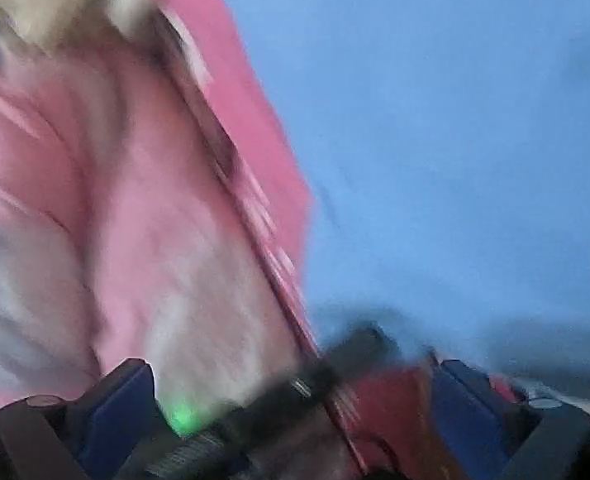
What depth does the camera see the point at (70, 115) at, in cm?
50cm
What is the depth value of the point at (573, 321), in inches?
6in
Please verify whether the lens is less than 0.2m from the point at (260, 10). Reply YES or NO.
NO
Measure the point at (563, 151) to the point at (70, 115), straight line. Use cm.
45cm
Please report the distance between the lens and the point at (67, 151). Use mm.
493mm
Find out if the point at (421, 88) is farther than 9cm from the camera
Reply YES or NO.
YES
